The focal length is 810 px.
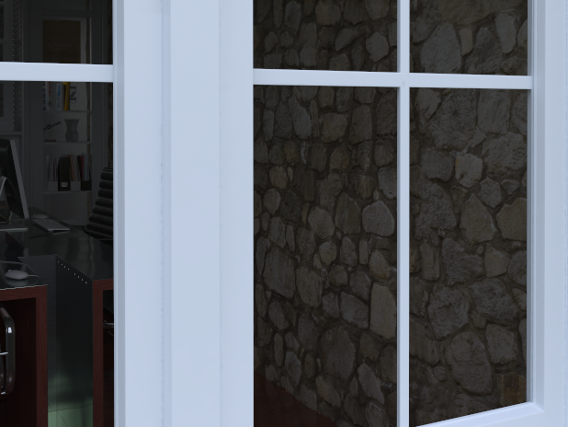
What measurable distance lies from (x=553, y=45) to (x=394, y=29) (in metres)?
1.75

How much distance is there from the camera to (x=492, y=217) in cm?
268

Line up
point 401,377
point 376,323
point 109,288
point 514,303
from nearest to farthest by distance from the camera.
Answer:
point 401,377 < point 514,303 < point 109,288 < point 376,323

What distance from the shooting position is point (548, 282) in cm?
142

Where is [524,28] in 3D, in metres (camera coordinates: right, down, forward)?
(0.74, -0.57, 2.47)

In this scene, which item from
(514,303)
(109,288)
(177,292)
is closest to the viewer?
(177,292)

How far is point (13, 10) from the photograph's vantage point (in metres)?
6.55

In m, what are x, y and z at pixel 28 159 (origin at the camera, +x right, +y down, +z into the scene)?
(-2.02, -0.42, 6.41)

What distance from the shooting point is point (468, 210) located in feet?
9.13

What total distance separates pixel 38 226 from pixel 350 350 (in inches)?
76.3

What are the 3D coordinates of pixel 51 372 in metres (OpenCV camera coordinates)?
(-1.02, 0.69, 3.66)

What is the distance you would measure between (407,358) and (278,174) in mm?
2719

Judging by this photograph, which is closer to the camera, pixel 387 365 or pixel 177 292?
pixel 177 292

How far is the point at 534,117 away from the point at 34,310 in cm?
215

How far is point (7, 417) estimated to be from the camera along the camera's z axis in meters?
3.61

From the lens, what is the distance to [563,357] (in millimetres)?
1454

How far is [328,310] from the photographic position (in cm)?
368

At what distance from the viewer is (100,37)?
6.57 meters

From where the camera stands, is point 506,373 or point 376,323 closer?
point 506,373

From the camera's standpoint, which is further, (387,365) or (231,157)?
(387,365)

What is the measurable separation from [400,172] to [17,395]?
256cm

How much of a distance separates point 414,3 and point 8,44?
4579 millimetres

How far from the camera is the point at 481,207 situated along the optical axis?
107 inches
